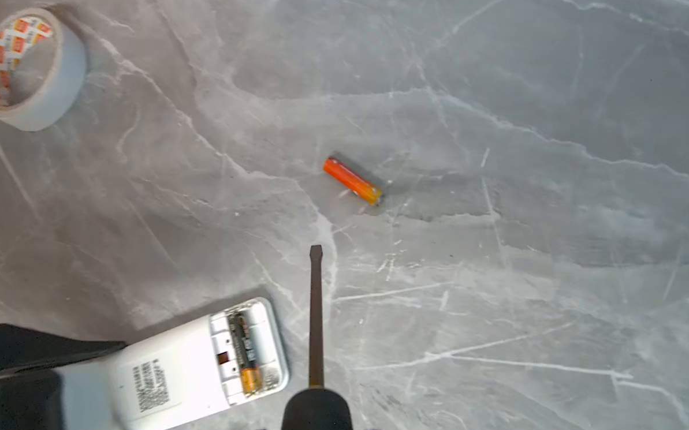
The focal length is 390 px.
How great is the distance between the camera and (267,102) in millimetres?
279

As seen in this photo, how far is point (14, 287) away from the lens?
0.930ft

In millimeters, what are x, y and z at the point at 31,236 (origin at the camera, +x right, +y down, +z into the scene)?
(-249, 17, 291)

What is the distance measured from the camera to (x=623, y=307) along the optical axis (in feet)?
0.694

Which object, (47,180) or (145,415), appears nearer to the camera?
(145,415)

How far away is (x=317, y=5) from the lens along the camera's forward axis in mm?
289

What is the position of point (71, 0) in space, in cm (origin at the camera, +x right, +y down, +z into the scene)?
(-24.7, -18.1, 34.0)

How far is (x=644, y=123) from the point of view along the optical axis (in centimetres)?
23.1

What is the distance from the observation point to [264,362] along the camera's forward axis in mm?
231

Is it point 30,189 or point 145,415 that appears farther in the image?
point 30,189

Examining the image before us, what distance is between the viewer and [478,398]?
0.213 meters

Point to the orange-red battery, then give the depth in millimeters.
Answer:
(352,180), 243 millimeters

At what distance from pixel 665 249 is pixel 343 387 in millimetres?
184

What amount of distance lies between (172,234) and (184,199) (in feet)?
0.082

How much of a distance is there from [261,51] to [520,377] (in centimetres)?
26.1

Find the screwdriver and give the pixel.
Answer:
(317,313)

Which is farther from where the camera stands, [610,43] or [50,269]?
[50,269]

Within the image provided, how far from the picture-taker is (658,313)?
0.208 meters

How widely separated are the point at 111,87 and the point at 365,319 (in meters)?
0.268
